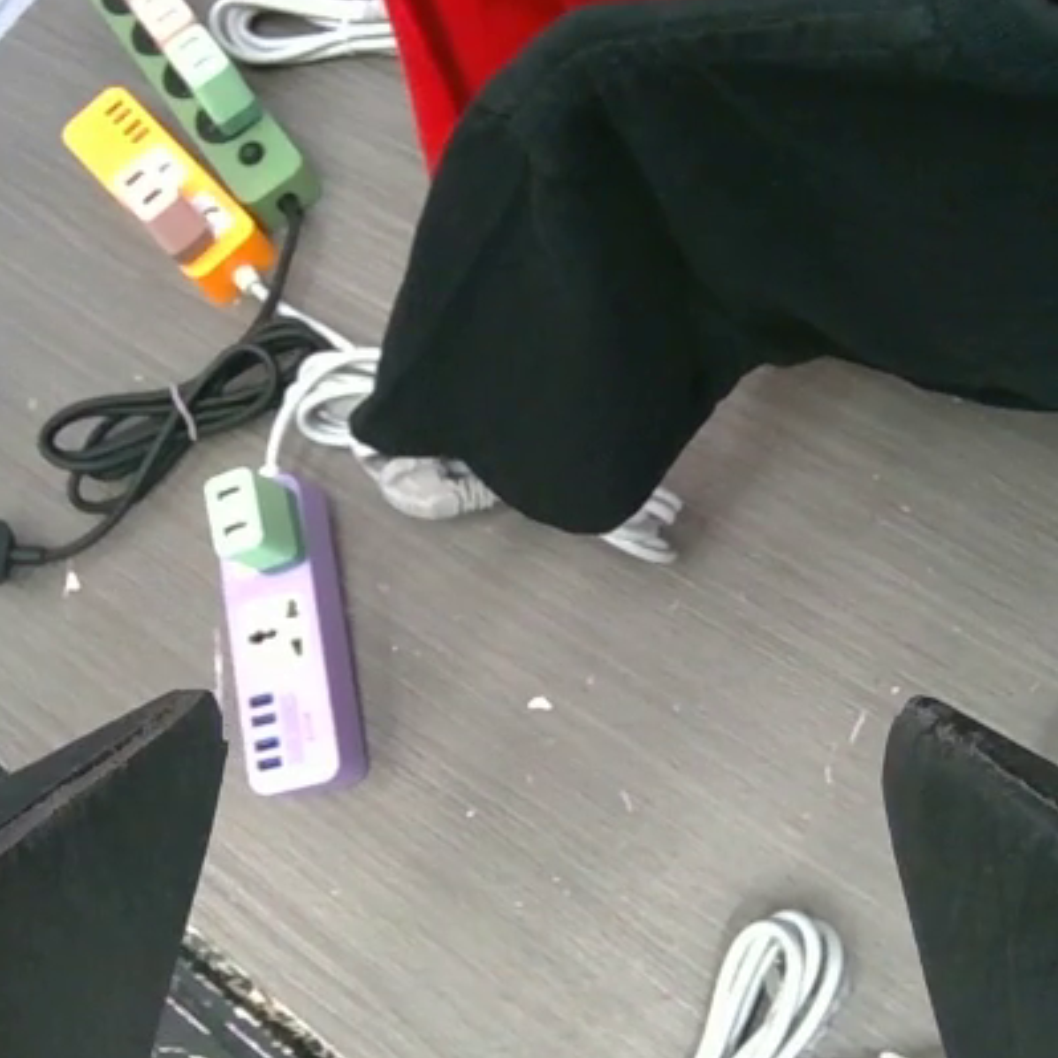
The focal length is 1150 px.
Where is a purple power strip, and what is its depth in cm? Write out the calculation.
Position in the image: (295, 701)
Opposite edges: (232, 641), (345, 625)
Apparent span = √((345 - 232)² + (641 - 625)²) = 114 px
True span ≈ 5.6 cm
Distance = focal length · true span / apparent span = 1150 · 5.6 / 114 = 56.5 cm
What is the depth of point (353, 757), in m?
0.56
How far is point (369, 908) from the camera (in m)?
0.56
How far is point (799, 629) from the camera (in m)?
0.56
